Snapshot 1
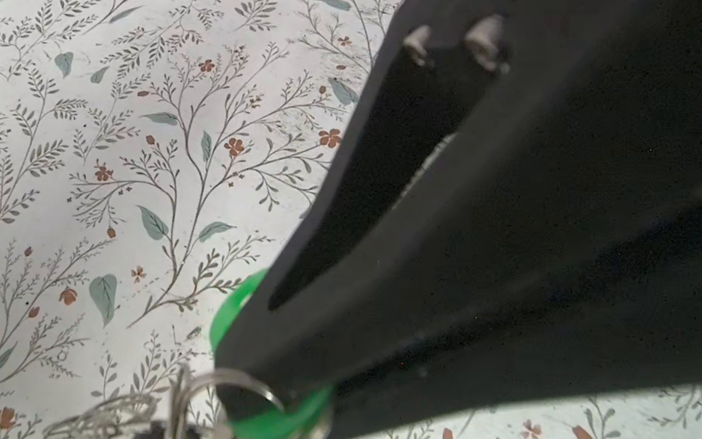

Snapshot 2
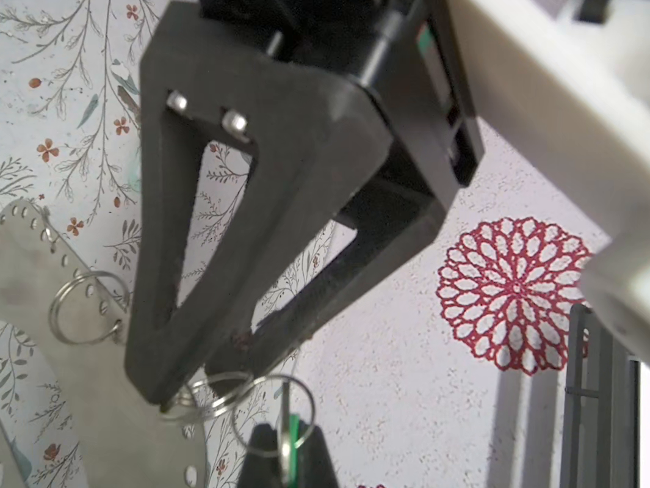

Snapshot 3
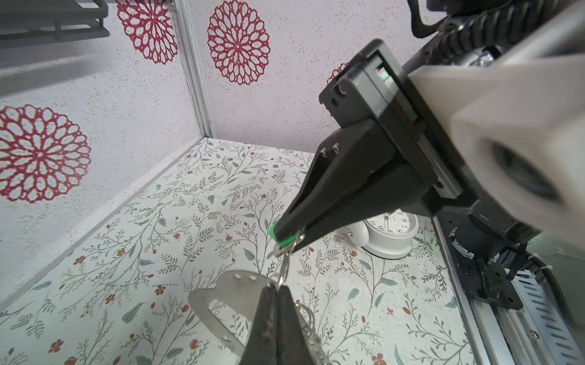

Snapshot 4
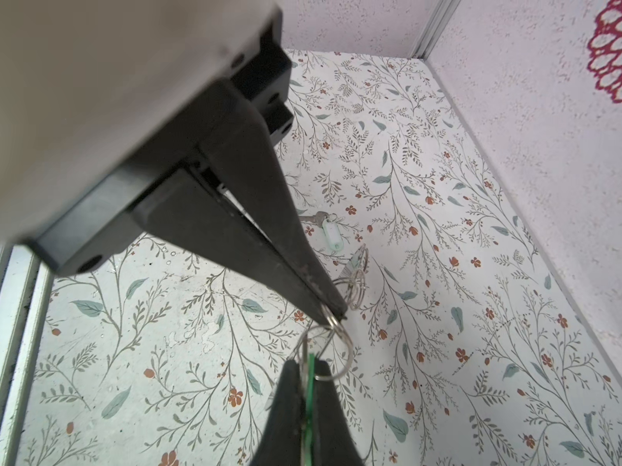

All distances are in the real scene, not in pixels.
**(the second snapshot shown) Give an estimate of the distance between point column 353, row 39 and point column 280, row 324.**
78 mm

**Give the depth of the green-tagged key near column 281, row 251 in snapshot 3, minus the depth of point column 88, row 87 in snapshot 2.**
-167 mm

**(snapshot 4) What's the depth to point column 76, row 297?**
285 mm

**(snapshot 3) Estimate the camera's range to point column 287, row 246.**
117 mm

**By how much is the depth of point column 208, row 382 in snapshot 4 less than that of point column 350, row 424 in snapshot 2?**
325 mm

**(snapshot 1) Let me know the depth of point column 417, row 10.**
98 mm

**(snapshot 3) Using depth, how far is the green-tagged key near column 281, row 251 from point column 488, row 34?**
122 mm

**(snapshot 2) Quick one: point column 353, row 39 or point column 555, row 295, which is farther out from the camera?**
point column 555, row 295

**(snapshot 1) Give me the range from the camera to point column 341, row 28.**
482 mm

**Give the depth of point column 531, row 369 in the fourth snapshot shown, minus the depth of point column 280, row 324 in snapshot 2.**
240 mm

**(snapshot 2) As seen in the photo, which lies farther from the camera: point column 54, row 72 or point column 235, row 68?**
point column 54, row 72

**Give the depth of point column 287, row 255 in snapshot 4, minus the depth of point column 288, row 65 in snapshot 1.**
-354 mm

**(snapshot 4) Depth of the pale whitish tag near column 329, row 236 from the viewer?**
384 mm

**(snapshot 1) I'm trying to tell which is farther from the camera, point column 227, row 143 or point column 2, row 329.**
point column 227, row 143

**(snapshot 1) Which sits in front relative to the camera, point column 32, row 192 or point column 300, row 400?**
point column 300, row 400

